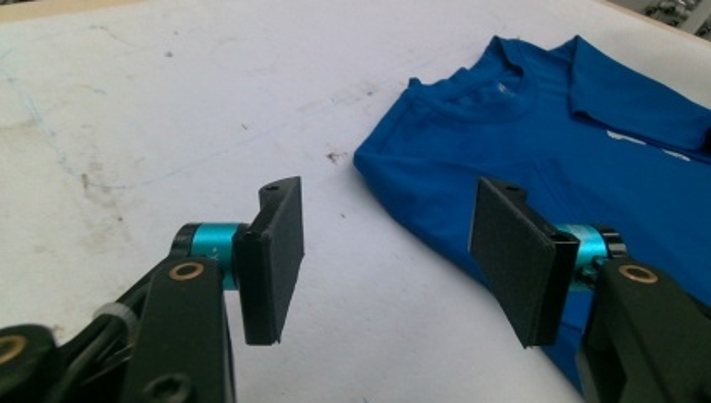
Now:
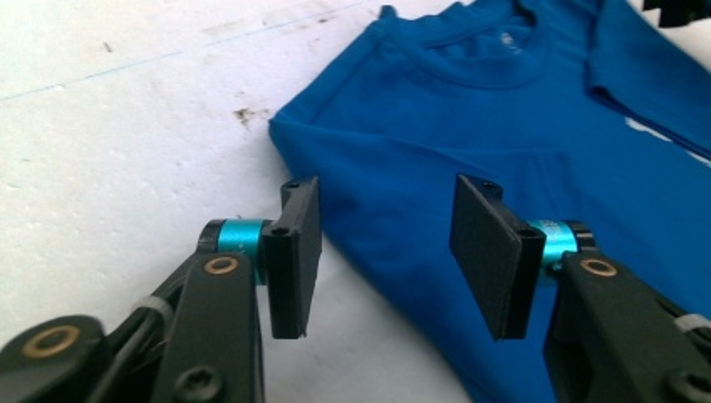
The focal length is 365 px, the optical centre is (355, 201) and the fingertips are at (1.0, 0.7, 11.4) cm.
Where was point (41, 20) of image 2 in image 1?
[206, 117]
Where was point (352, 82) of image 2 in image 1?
[397, 129]
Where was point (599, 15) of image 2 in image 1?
[573, 61]
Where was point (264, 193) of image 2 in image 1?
[354, 201]
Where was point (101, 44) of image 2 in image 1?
[240, 125]
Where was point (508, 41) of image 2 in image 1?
[503, 89]
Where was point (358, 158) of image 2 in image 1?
[411, 174]
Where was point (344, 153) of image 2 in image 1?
[402, 171]
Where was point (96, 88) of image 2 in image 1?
[244, 151]
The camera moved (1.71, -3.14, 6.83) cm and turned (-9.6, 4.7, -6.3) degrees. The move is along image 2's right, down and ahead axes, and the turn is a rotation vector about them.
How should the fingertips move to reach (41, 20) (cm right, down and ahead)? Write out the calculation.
Same point in image 1: (206, 117)
Lens distortion: small
Corrected for the turn = (206, 117) rotated by (9.6, -4.7, 6.3) degrees = (174, 25)
Disparity in x = 174 - 41 = 133 px
Pixels from centre = 174 - 355 = -181 px
Depth = (focal length × move right - pixels from centre × move ahead) / disparity = (365 × 1.71 - (-181) × 6.83) / 133 = (624.15 - (-1236.23)) / 133 = 1860.38 / 133 = 14.0 cm
Right of the camera ≈ -12.2 cm
Down from the camera ≈ -7.0 cm
From the fingertips = (right, down, depth) - fingertips = (-12.2, -7.0, 14.0) - (1.0, 0.7, 11.4) = (-13.2, -7.7, 2.6) cm
Between the fingers? no
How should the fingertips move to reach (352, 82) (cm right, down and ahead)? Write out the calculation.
Same point in image 1: (397, 129)
Lens distortion: small
Corrected for the turn = (397, 129) rotated by (9.6, -4.7, 6.3) degrees = (380, 67)
Disparity in x = 380 - 352 = 28 px
Pixels from centre = 380 - 355 = 25 px
Depth = (focal length × move right - pixels from centre × move ahead) / disparity = (365 × 1.71 - 25 × 6.83) / 28 = (624.15 - 170.75) / 28 = 453.4 / 28 = 16.2 cm
Right of the camera = (x - centre x) × depth / focal length = (352 - 355) × 16.2 / 365 = -0.1 cm
Down from the camera = (y - centre y) × depth / focal length = (82 - 201) × 16.2 / 365 = -5.3 cm
From the fingertips = (right, down, depth) - fingertips = (-0.1, -5.3, 16.2) - (1.0, 0.7, 11.4) = (-1.1, -6.0, 4.8) cm
Between the fingers? no
